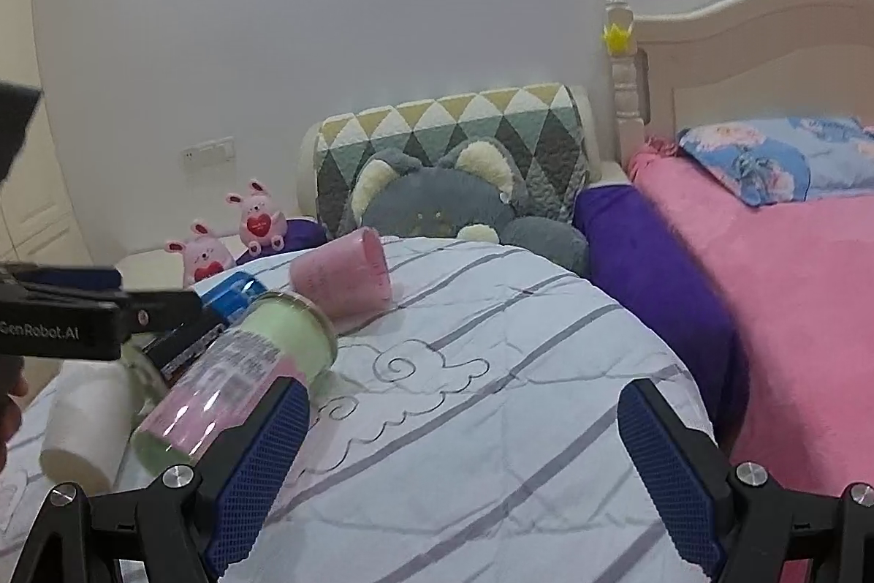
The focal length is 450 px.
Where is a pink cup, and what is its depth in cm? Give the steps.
Location: (345, 276)
Opposite edges: (330, 241), (350, 318)
Apparent span = sqrt((350 - 330)^2 + (318 - 241)^2) = 80 px
Actual span: about 6.1 cm
Depth = focal length * actual span / apparent span = 450 * 6.1 / 80 = 34.3 cm
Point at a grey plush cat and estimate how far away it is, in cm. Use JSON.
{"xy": [475, 194], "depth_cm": 91.9}
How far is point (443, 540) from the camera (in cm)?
16.6
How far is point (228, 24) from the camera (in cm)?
108.7
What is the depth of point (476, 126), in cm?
102.6
